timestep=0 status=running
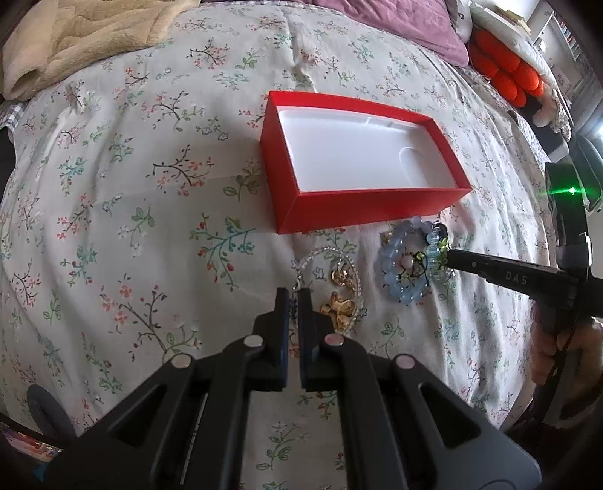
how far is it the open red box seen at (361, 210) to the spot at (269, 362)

124 mm or so.

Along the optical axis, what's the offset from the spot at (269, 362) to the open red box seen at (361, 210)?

By about 91 mm.

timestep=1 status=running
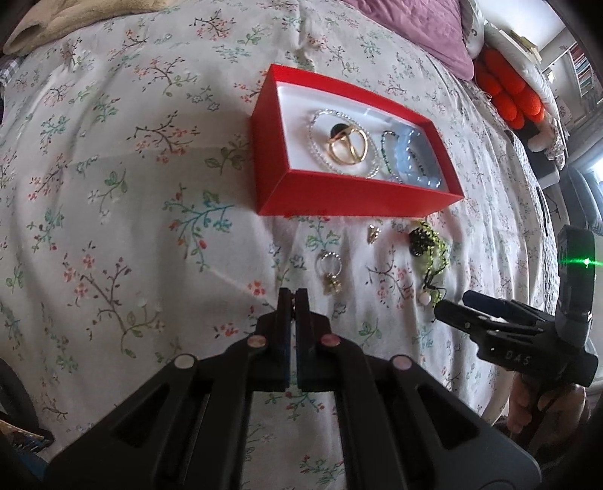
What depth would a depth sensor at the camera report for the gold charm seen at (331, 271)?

164 mm or so.

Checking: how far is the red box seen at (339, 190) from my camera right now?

Roughly 134 mm.

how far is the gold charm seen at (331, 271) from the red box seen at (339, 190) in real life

I'd say 60 mm.

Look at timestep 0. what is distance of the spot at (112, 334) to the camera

118 mm.

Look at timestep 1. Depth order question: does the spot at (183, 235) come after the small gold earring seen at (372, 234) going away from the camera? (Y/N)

N.

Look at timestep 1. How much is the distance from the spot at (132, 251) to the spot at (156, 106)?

roughly 121 mm

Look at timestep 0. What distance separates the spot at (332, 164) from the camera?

Roughly 162 mm.

